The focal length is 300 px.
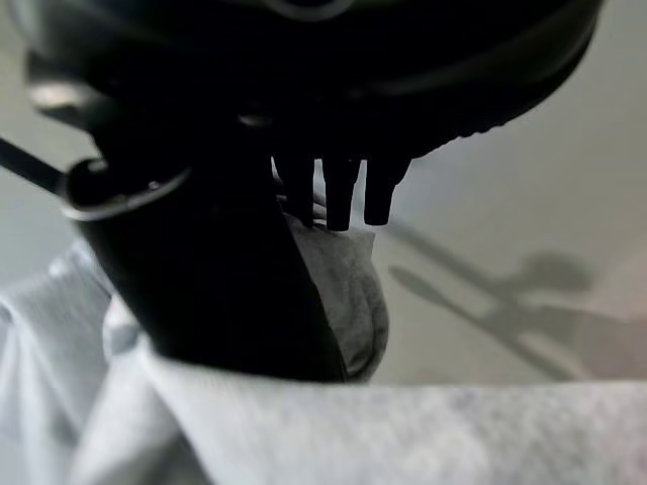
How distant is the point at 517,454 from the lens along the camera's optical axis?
0.258ft

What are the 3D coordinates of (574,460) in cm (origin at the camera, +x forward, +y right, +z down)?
(8.0, 6.7, 5.5)

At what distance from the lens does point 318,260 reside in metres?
0.11

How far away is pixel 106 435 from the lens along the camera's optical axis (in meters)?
0.09

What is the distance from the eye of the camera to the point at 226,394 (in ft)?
0.26

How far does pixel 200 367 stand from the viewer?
3.23 inches

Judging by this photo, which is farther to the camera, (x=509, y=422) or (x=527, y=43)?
(x=509, y=422)

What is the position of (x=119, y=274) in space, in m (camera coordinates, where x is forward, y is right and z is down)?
(0.069, -0.046, 0.005)

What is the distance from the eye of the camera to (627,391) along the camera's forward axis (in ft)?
0.29

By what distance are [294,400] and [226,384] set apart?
18mm

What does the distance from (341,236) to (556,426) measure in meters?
0.08

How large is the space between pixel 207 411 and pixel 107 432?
42mm

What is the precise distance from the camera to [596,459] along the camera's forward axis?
0.08m

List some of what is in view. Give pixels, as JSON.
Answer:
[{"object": "cloth", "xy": [405, 435]}]

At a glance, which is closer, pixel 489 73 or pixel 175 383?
pixel 489 73

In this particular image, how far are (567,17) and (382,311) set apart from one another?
0.368ft

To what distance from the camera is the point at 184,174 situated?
0.201 feet

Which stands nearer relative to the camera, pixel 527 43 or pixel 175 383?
pixel 527 43
